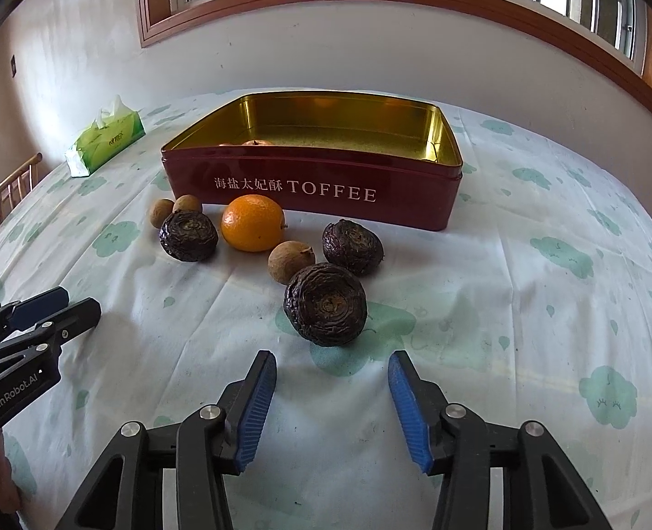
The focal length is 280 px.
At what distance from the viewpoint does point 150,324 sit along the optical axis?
139 mm

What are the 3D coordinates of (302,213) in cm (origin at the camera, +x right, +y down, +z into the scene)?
(-1.7, -3.8, 20.3)

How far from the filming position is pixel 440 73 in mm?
475

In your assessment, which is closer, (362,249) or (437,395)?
(437,395)

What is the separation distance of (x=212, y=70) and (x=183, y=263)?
0.76 meters

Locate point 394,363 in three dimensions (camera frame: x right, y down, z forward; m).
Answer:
(0.029, 0.041, 0.111)

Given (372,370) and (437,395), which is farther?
(372,370)

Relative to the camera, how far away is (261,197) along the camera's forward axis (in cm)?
16.5

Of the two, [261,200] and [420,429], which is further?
[261,200]

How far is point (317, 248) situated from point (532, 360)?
0.15 metres

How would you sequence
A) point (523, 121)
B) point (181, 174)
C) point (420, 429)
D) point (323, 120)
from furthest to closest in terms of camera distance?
point (523, 121) > point (323, 120) > point (181, 174) > point (420, 429)

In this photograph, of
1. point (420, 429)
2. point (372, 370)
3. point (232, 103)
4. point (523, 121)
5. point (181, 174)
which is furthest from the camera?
point (523, 121)

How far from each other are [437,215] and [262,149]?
12.6 centimetres

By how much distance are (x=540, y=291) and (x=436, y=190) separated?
9.9 centimetres

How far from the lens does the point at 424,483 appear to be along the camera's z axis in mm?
84

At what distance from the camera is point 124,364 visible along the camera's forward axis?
121 mm

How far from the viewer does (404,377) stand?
9.5cm

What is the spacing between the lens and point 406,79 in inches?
20.25

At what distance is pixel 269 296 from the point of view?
0.15 m

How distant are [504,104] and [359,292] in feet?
2.08

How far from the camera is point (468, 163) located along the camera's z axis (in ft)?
0.88

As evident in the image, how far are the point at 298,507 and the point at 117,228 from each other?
0.848 feet

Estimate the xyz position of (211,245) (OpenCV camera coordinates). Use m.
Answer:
(-0.073, -0.013, 0.169)
